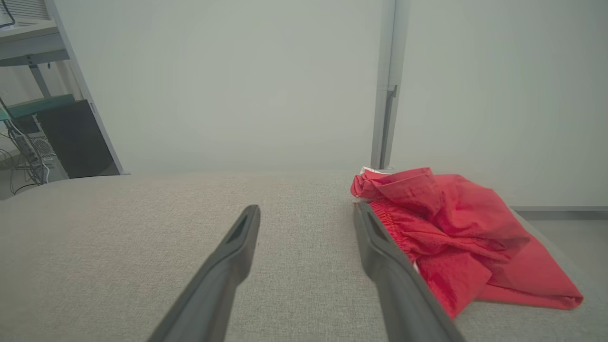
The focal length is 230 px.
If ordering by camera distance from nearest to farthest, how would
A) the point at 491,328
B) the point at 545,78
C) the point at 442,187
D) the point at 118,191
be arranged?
the point at 491,328, the point at 442,187, the point at 118,191, the point at 545,78

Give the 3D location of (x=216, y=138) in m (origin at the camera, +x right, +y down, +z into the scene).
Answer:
(-0.298, -0.178, 0.805)

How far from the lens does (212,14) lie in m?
0.628

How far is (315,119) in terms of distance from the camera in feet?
2.444

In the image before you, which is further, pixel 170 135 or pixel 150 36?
pixel 170 135

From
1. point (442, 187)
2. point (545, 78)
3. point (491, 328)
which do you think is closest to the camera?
point (491, 328)

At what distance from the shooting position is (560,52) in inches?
22.92

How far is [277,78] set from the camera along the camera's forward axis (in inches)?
27.47

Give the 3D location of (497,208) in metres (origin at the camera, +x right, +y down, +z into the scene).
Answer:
(0.195, 0.018, 0.229)

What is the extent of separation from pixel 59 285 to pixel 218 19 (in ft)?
2.272

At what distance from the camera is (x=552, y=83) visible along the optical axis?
2.037 feet

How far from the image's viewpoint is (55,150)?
3.624 ft

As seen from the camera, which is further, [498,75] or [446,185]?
[498,75]

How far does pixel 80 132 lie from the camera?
1272 millimetres

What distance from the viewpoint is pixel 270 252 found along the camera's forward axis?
0.285 meters

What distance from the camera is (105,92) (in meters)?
0.760

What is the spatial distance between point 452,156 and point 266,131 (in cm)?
62.1

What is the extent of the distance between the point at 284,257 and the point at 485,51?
0.768 m

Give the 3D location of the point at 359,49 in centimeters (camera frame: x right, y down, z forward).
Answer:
(15.7, -39.3, 64.8)

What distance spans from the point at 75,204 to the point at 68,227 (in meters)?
0.105

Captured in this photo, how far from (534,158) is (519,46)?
36.1 centimetres

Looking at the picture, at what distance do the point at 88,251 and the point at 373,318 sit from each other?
1.226 feet

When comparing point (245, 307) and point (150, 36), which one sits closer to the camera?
point (245, 307)
